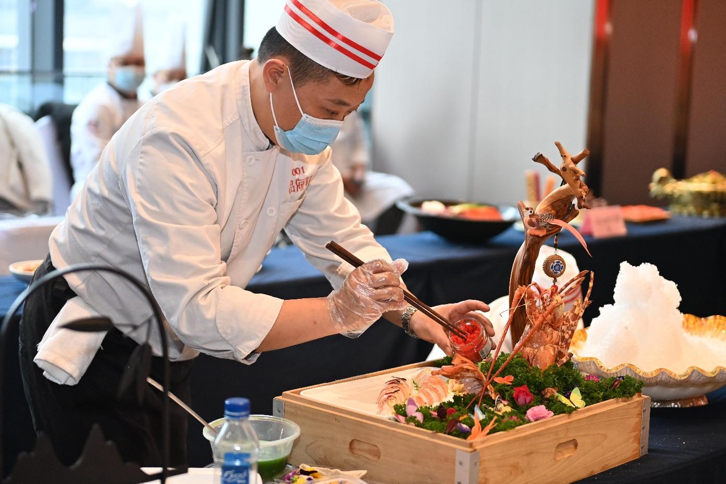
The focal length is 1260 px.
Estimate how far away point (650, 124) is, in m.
6.771
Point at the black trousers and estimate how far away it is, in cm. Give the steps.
Position in the image: (98, 390)
Edge pixels: (21, 321), (185, 464)
Size in the image = √((185 − 21)² + (464 − 321)²) = 218 px
Physical size ≈ 48.8 cm
Depth = focal length × physical size / size in the image = 1260 × 48.8 / 218 = 282.1 cm
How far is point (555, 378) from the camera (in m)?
2.729
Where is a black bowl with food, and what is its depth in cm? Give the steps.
Position in the image: (461, 218)
Edge pixels: (396, 204), (518, 220)
Size in the image = √((518 − 396)² + (220 − 204)²) = 123 px
Physical size ≈ 47.6 cm
Depth = focal length × physical size / size in the image = 1260 × 47.6 / 123 = 487.6 cm
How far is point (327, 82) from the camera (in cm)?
264.7
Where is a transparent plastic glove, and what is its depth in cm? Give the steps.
Position in the image: (366, 296)
Edge pixels: (333, 325), (406, 261)
Size in the image = √((406 − 333)² + (325 − 261)²) = 97 px
Physical size ≈ 19.9 cm
Depth = focal length × physical size / size in the image = 1260 × 19.9 / 97 = 258.5 cm
